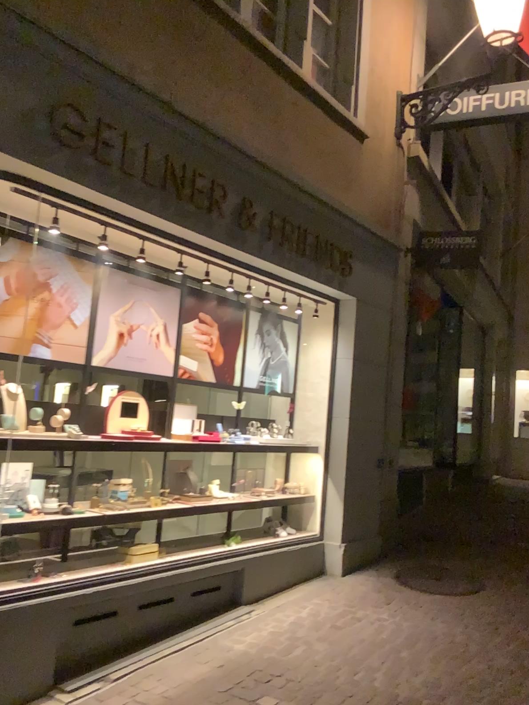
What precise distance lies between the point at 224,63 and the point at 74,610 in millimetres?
3294

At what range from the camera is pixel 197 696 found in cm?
345

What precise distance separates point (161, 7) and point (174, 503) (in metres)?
2.98

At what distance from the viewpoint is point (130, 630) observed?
4033mm

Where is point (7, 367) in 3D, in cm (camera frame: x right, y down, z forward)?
(-140, 8, 391)

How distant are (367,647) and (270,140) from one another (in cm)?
331

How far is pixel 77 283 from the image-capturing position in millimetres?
4130

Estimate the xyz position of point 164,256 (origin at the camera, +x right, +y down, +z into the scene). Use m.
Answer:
(-0.63, -0.60, 4.46)

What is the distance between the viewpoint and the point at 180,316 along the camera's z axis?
491 centimetres

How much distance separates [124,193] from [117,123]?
1.15ft

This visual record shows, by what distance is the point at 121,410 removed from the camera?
4510 mm

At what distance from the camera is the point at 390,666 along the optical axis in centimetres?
386

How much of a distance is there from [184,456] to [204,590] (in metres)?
0.91

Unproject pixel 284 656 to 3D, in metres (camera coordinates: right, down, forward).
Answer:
(0.11, 1.68, 3.95)

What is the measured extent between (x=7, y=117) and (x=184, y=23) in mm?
1467

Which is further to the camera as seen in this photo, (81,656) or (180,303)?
(180,303)

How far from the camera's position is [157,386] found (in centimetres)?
477

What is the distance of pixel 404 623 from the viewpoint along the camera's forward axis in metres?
4.53

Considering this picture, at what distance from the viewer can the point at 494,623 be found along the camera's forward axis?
4.61m
